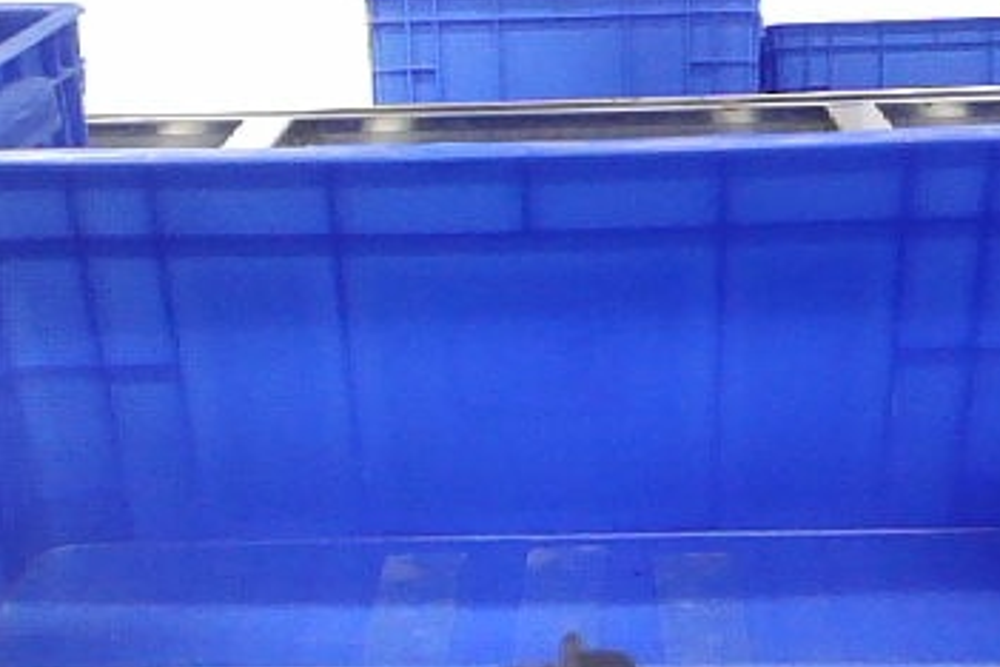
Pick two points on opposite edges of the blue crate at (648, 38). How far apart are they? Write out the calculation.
Physical size ≈ 42.5 cm
Edges: (372, 49), (760, 37)
Size in pixels = √((760 - 372)² + (49 - 37)²) = 388 px
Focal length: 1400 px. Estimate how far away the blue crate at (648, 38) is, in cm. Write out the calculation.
Depth = focal length · physical size / size in pixels = 1400 · 42.5 / 388 = 153.4 cm
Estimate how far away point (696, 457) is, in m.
0.540
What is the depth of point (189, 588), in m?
0.534
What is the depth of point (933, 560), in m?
0.536
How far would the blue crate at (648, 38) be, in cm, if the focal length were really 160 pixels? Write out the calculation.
Depth = focal length · physical size / size in pixels = 160 · 42.5 / 388 = 17.5 cm
